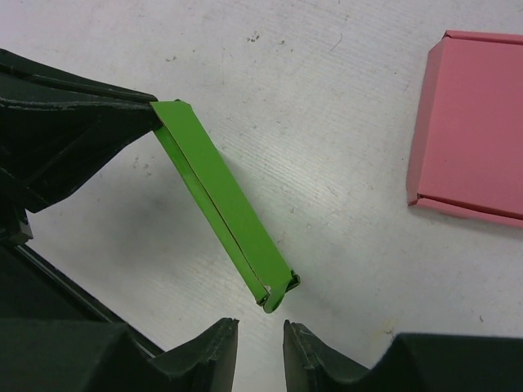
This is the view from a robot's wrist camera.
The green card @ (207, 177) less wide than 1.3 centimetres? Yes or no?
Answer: no
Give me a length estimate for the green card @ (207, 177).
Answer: around 12.8 centimetres
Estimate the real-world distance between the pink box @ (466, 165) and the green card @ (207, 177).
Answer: around 16.5 centimetres
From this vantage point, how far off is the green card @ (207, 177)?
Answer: around 17.5 centimetres
